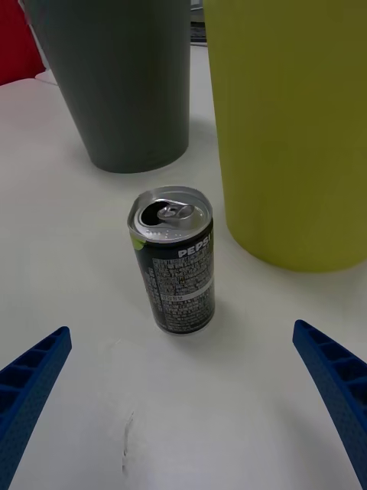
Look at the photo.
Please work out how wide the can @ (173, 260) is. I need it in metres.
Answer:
0.050 metres.
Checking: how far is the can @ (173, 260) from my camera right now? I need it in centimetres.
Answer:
17.2 centimetres.
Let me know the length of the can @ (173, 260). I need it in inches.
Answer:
4.3 inches.
